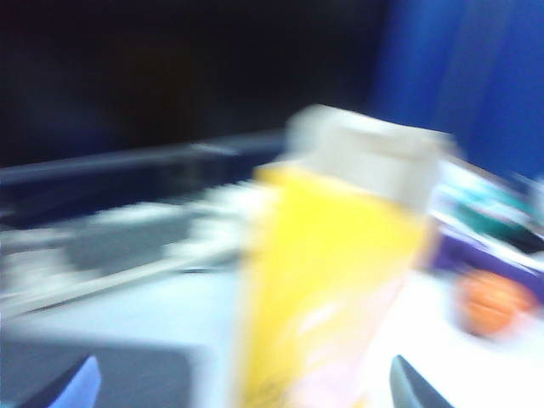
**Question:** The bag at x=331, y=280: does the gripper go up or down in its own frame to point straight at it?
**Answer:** Down.

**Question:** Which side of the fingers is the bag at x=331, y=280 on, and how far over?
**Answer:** Right: 4.0cm.

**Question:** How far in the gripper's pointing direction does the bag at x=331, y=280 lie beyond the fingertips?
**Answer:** 11.5cm.

